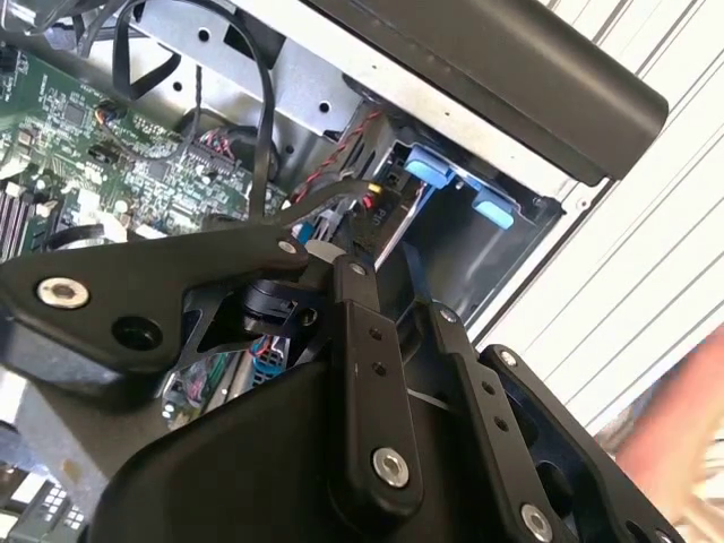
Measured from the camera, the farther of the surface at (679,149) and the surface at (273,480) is the surface at (679,149).
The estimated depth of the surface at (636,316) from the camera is 39.3 cm.
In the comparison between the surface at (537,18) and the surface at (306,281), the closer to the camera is the surface at (306,281).
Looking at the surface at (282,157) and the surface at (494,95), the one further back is the surface at (282,157).
